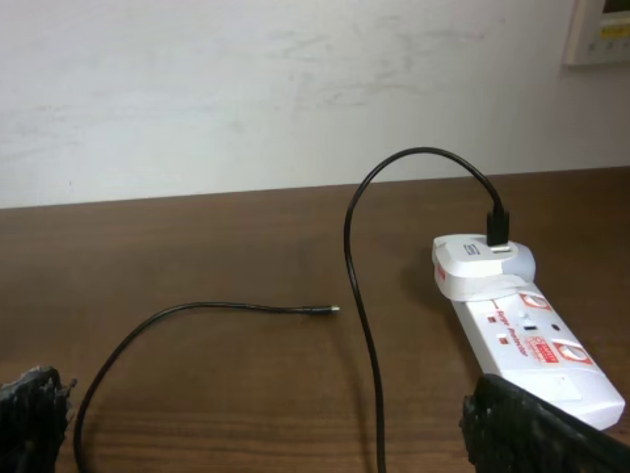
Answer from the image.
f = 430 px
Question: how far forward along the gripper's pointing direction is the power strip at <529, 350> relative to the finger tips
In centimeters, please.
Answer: roughly 15.5 cm

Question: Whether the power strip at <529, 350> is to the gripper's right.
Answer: yes

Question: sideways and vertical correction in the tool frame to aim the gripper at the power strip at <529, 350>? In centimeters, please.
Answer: right 17.2 cm; down 11.6 cm

